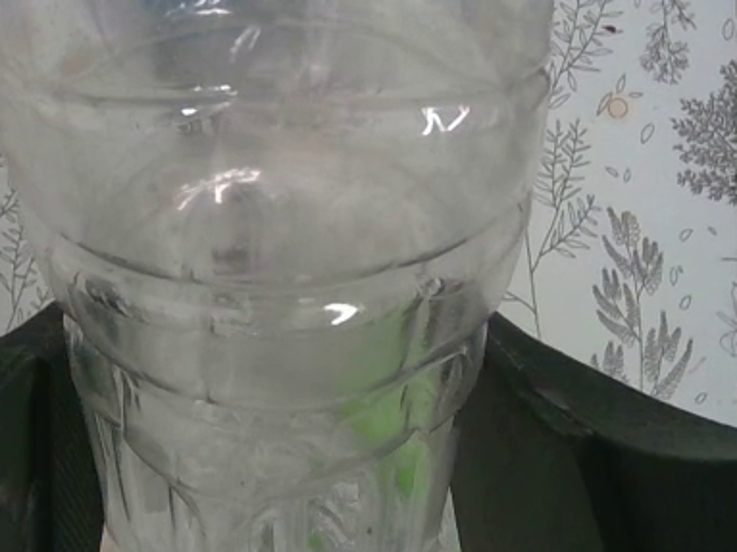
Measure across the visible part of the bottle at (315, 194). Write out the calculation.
Physical size ≈ 19.9 cm
Edges: (18, 194), (528, 194)
Apparent size = 528 - 18 = 510 px
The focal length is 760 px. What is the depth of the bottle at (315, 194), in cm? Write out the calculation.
Distance from the camera = focal length · physical size / apparent size = 760 · 19.9 / 510 = 29.7 cm
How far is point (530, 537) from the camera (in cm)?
8.6
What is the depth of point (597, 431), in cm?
7.3
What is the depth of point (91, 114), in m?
0.300
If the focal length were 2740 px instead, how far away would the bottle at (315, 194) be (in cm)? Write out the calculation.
Distance from the camera = focal length · physical size / apparent size = 2740 · 19.9 / 510 = 106.9 cm
